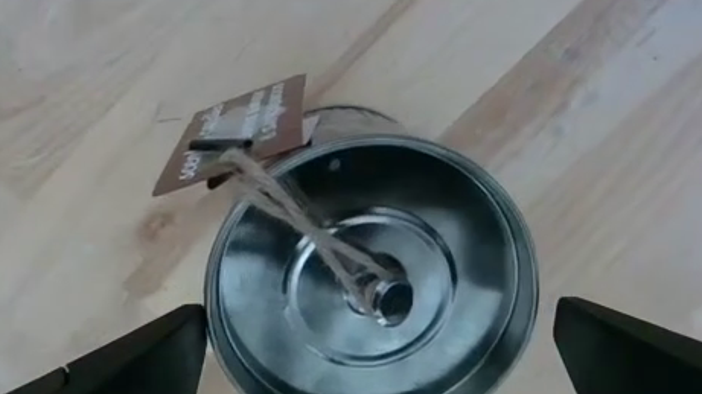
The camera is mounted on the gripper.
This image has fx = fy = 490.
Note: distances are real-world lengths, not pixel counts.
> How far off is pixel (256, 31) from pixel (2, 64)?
93 mm
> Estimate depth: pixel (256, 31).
181 mm
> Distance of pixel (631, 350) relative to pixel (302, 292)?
67 mm
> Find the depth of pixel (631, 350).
83 mm
